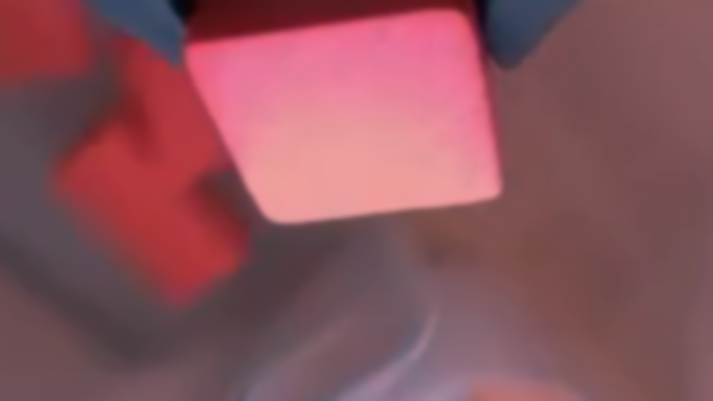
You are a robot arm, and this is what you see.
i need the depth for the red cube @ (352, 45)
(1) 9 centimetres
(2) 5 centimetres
1
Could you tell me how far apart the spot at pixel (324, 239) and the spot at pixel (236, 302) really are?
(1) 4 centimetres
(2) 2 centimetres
1
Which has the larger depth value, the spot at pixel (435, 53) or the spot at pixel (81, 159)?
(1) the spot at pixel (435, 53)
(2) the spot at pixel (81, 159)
2
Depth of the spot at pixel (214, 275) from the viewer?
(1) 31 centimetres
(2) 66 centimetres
1
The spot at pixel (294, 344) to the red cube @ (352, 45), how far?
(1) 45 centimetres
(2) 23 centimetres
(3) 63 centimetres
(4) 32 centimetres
2
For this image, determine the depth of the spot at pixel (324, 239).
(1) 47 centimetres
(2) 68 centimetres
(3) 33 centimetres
3
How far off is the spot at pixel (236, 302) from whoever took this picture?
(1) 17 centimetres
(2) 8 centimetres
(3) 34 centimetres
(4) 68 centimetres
3
